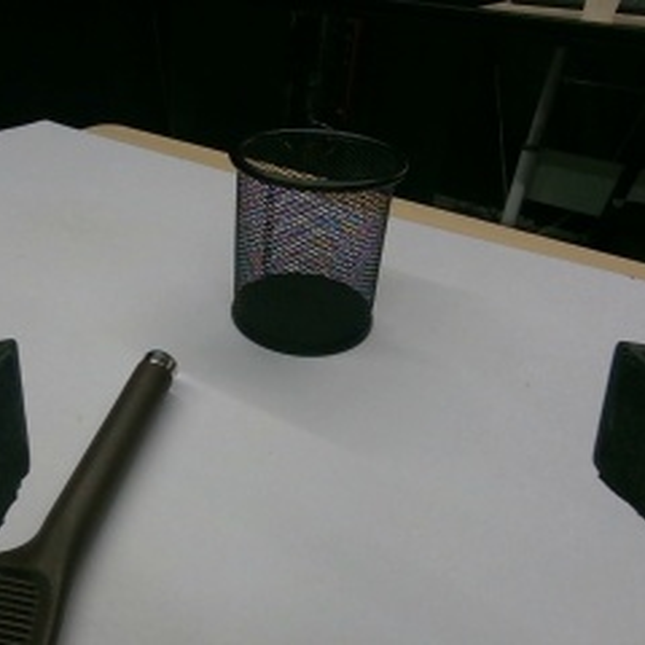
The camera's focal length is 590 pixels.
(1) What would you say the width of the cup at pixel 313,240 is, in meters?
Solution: 0.076
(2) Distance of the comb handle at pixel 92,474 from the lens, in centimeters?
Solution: 22.2
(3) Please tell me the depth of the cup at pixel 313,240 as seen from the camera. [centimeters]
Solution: 27.8
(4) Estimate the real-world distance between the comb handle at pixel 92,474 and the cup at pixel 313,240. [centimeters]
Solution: 14.3
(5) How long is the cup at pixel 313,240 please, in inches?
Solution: 5.1
